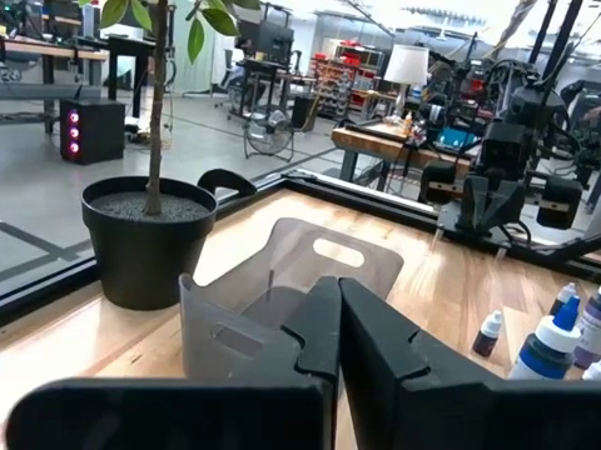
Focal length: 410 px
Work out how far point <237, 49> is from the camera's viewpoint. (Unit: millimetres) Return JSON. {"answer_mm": 4399}
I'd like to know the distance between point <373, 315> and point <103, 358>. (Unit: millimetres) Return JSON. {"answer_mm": 305}
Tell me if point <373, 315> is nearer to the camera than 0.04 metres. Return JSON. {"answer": false}
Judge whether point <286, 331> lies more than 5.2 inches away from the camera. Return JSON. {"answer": false}
